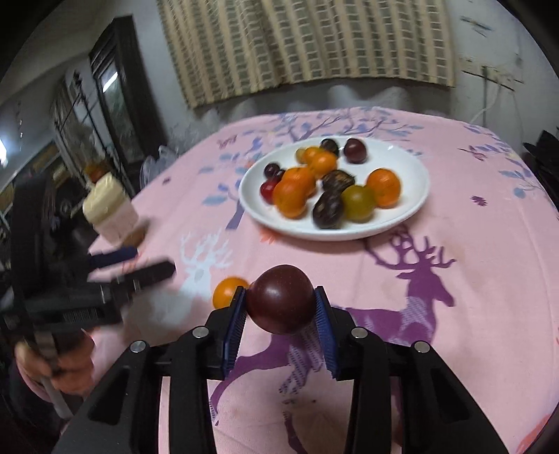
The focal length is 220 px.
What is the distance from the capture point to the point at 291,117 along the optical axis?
21.73 inches

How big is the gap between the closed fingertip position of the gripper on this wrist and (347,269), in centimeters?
8.6

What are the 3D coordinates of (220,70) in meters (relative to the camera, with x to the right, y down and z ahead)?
(-0.319, -0.881, 0.844)

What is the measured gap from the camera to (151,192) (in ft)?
1.386

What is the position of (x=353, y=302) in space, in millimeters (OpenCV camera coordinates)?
(60, 54, 166)

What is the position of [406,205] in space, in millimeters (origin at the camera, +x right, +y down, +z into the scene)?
(143, -37, 215)

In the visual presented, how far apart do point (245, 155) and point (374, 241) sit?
1.088ft

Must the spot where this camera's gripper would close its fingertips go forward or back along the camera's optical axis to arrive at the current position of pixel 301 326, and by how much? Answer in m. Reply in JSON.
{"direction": "back", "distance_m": 0.019}

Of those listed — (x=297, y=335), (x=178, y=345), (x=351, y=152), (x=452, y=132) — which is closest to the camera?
(x=178, y=345)

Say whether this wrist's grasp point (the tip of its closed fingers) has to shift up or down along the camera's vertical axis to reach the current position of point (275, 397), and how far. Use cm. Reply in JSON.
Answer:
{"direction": "down", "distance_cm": 8.1}

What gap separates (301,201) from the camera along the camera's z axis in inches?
9.00

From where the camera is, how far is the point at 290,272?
115 millimetres

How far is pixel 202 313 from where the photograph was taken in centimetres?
19.2

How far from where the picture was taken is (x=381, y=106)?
781 mm

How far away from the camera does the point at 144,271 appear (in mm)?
129

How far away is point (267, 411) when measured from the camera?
119 millimetres

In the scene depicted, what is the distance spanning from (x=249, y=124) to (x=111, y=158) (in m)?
1.780

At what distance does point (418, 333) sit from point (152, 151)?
169.1 cm

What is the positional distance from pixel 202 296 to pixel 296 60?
0.901m

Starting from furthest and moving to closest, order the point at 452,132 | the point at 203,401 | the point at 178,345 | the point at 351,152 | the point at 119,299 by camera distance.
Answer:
the point at 452,132, the point at 351,152, the point at 119,299, the point at 178,345, the point at 203,401

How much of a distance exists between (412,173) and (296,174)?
158 millimetres

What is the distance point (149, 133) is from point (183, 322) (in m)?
1.550

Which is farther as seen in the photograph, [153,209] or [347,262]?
[153,209]

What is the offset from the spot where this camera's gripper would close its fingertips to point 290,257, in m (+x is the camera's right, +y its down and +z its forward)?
(0.008, -0.017, 0.087)

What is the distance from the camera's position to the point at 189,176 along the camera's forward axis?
0.421 meters

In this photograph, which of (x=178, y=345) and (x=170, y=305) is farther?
(x=170, y=305)

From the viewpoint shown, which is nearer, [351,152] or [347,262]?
[347,262]
